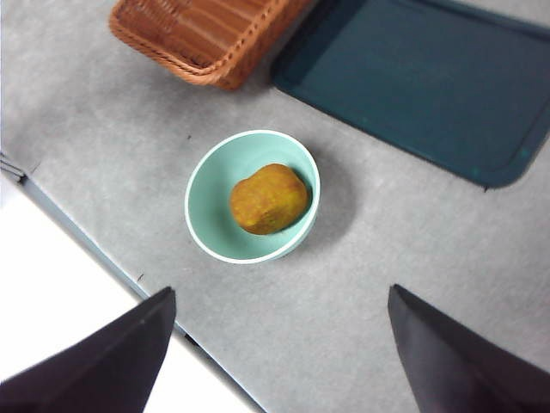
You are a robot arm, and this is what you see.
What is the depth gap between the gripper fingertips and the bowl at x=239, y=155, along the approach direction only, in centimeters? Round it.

about 25 centimeters

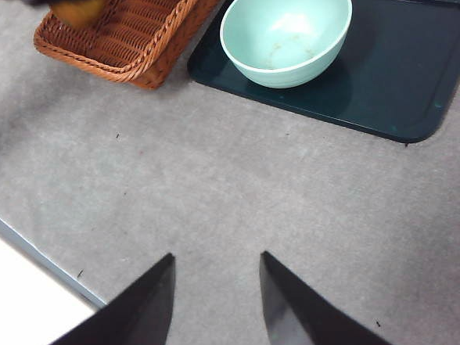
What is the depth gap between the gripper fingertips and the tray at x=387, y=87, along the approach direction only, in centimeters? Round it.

about 23 centimeters

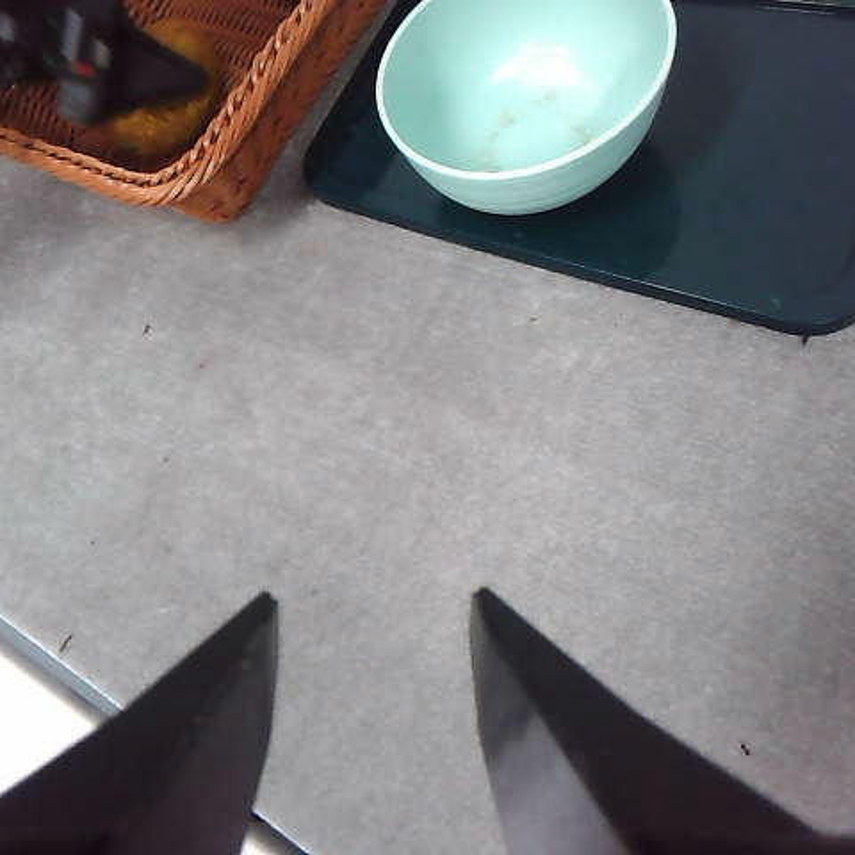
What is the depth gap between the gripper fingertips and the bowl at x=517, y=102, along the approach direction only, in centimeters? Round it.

about 31 centimeters

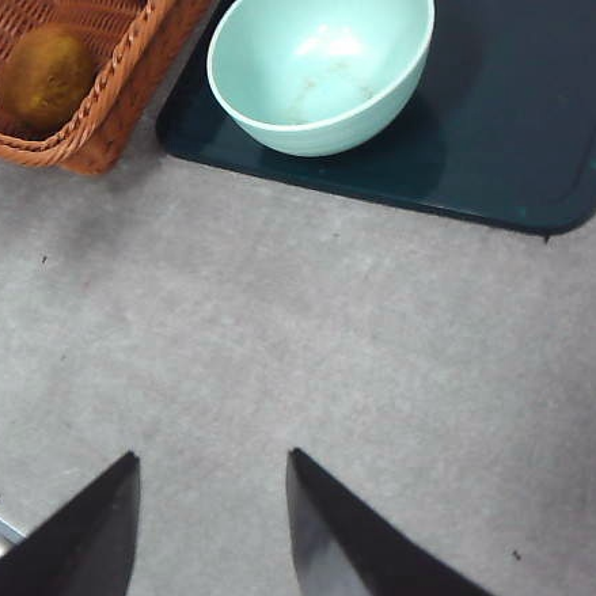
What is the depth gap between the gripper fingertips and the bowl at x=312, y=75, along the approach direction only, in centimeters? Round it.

about 31 centimeters

